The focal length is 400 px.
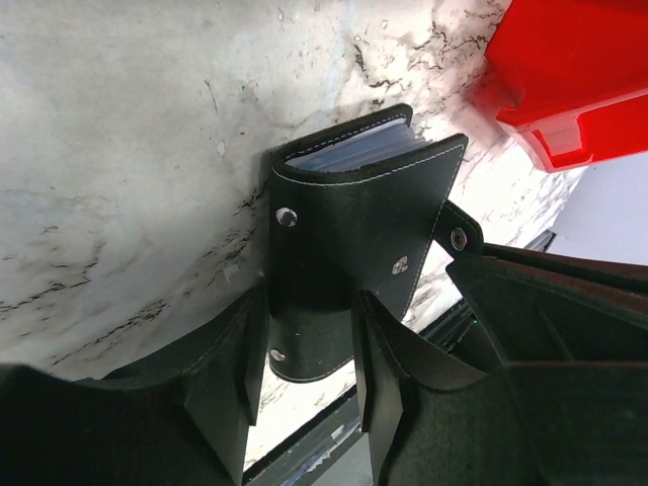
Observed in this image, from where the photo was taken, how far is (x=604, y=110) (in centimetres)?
22.6

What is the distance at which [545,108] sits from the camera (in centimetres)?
15.4

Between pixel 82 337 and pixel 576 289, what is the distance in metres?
0.151

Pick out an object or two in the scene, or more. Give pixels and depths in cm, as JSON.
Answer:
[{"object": "black card holder", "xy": [343, 233], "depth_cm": 12.6}]

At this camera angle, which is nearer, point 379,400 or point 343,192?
point 379,400

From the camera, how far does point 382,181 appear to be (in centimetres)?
12.2

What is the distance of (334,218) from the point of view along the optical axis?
12.0 cm

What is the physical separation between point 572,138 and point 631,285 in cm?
10.2

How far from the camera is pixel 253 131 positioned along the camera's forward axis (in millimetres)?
108

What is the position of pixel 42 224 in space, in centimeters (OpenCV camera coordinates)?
(-5.9, -0.5, 8.1)

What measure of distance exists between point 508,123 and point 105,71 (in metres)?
0.145

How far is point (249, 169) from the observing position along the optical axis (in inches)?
4.51

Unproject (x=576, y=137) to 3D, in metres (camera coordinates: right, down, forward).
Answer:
(0.129, -0.057, 0.203)

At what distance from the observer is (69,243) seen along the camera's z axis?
88 millimetres

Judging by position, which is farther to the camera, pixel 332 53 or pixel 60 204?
pixel 332 53

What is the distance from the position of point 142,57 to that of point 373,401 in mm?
89

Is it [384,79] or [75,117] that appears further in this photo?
[384,79]

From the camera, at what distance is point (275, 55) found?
0.328 ft
